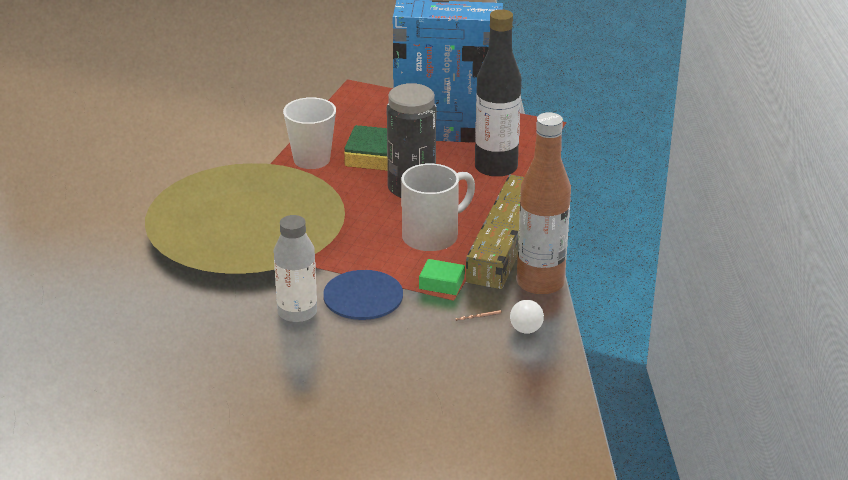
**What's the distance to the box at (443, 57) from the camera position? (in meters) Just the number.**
2.12

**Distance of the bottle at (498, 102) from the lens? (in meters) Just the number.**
2.05

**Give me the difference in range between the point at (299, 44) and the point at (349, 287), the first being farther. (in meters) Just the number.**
0.54

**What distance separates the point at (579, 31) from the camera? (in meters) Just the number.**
4.49

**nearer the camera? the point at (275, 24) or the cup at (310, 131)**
cup at (310, 131)

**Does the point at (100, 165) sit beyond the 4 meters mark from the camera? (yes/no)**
No.

